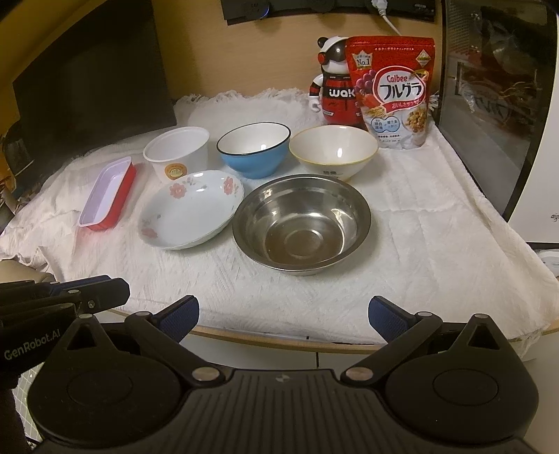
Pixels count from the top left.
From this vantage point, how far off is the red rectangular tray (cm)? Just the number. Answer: 51.0
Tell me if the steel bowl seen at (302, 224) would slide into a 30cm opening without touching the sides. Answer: Yes.
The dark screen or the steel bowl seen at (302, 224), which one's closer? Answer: steel bowl
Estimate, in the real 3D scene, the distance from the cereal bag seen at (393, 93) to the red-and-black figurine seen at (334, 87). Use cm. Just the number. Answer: 12.4
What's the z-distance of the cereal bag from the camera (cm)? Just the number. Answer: 44.0
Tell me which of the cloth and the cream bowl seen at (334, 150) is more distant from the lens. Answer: cream bowl
